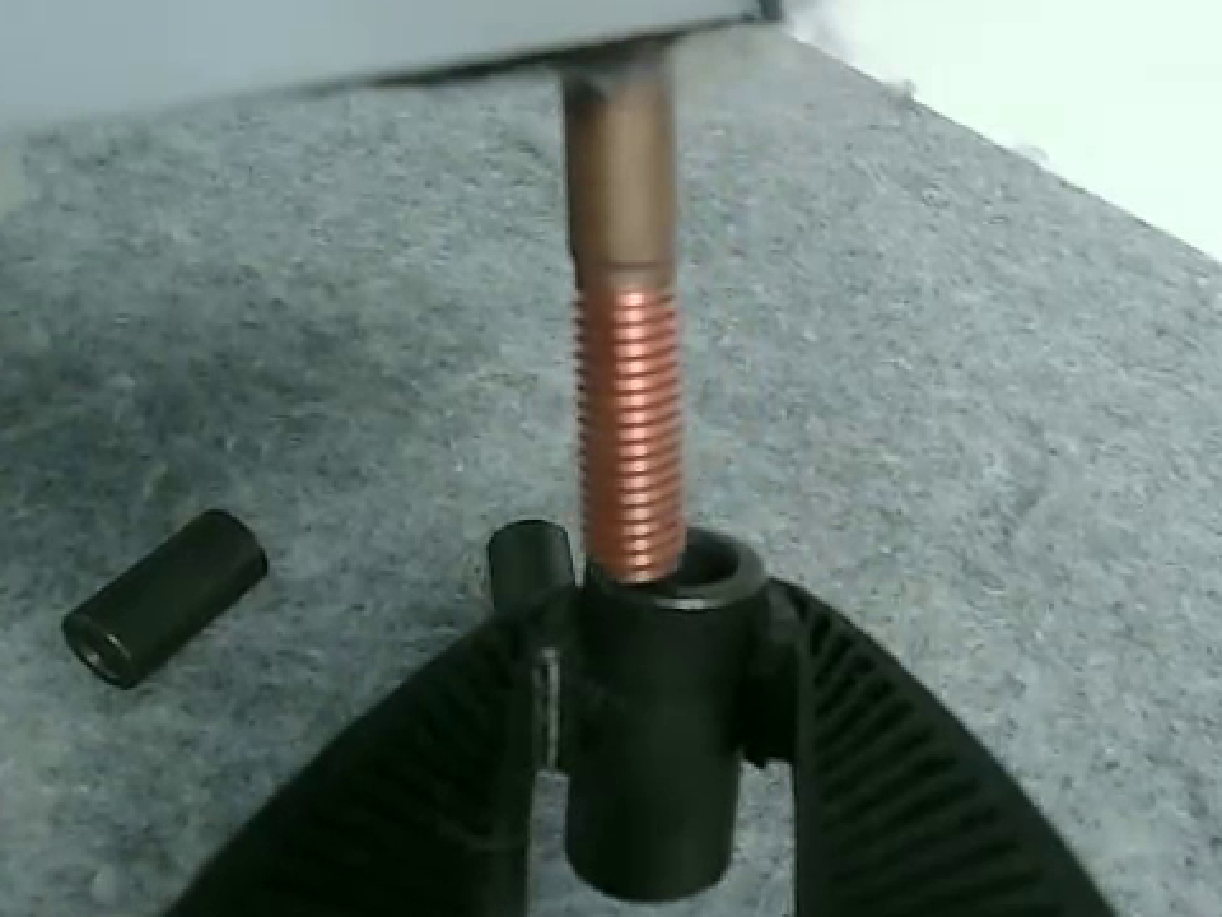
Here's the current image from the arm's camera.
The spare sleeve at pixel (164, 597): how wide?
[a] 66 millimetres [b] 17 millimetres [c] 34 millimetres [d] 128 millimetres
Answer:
b
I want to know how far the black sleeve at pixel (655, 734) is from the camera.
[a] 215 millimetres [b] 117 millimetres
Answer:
b
